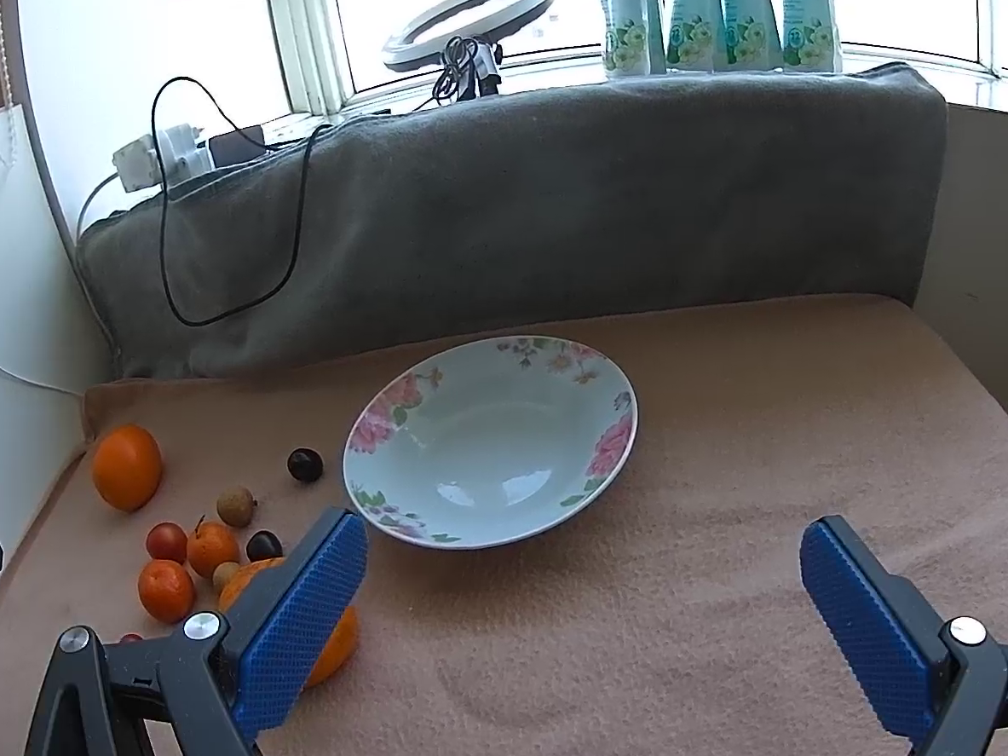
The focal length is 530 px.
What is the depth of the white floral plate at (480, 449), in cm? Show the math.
Actual size ≈ 17.5 cm
Opposite edges: (348, 489), (633, 395)
Size in the image = √((633 - 348)² + (489 - 395)²) = 300 px
Depth = focal length × actual size / size in the image = 530 × 17.5 / 300 = 30.9 cm
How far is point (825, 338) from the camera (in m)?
0.364
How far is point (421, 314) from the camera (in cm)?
39.5
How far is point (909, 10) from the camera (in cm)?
83.9
